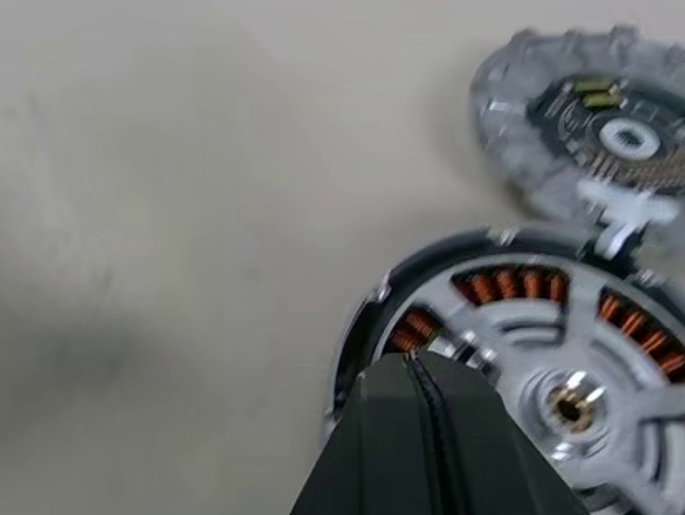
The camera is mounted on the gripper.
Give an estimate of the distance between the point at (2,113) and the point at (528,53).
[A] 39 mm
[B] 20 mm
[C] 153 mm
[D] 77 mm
[C]
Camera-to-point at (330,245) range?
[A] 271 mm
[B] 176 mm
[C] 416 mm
[B]
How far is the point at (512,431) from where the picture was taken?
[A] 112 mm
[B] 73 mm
[B]
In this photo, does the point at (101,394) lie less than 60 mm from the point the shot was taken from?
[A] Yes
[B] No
[B]
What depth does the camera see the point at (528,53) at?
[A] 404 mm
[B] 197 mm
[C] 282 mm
[B]
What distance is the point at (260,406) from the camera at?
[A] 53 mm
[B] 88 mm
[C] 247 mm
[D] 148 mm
[D]
